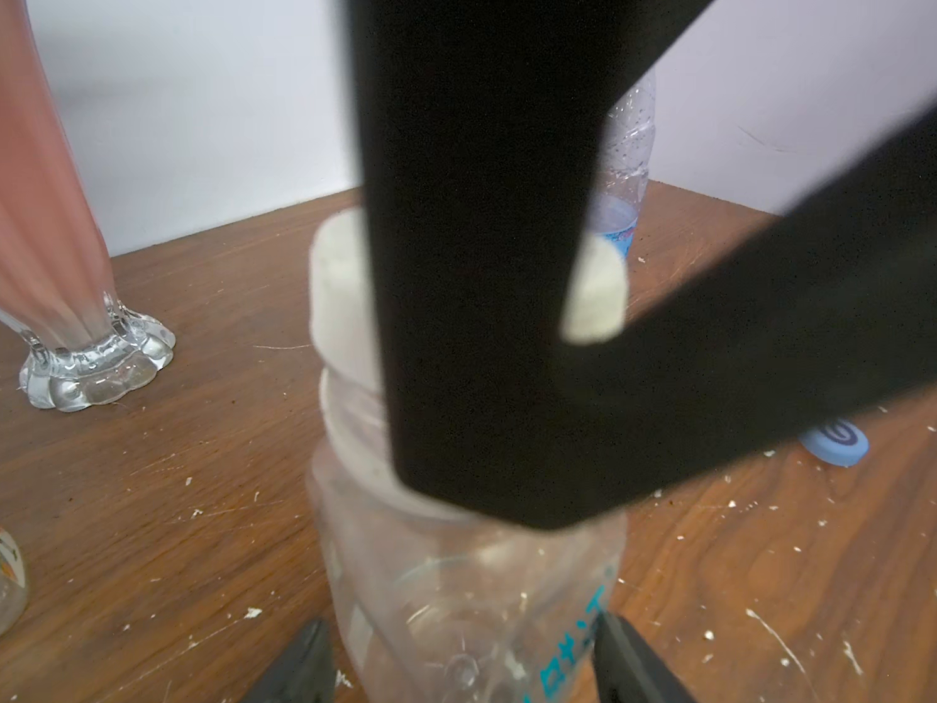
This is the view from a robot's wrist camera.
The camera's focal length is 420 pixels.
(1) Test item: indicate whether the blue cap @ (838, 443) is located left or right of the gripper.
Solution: Right!
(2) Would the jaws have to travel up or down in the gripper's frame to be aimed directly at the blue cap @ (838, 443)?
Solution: The gripper should go down.
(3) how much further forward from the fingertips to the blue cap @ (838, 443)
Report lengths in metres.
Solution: Something like 0.149 metres.
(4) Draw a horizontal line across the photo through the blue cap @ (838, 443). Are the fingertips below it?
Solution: Yes.
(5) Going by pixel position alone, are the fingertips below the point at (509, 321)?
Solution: Yes.
